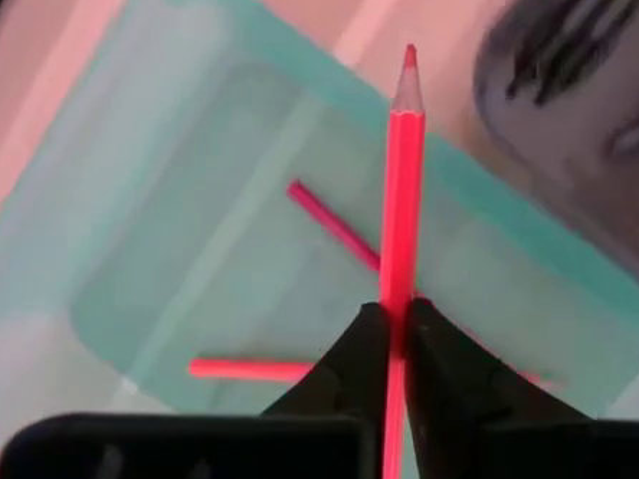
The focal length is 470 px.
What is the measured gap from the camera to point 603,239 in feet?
0.635

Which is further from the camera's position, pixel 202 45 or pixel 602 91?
pixel 202 45

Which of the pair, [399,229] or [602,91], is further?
[602,91]

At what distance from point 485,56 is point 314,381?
17.4 centimetres

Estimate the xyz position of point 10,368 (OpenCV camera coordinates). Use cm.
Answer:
(-16.0, 6.7, 24.9)

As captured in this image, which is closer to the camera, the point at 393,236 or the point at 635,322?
the point at 393,236

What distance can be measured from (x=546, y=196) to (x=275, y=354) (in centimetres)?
14.2

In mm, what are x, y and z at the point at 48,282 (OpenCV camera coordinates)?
(-135, 22, 239)

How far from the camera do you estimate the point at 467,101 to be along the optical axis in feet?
0.644

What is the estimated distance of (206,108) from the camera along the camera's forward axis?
21.5cm

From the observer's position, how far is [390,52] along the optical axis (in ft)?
0.654

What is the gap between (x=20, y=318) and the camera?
0.801 feet

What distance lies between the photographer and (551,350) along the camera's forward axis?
202mm

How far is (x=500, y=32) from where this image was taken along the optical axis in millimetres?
190

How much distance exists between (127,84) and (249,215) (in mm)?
83

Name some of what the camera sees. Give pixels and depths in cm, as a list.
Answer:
- red pencil (397, 184): 9.1 cm

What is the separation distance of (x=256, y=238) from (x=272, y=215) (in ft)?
0.043

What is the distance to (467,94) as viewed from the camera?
0.196m
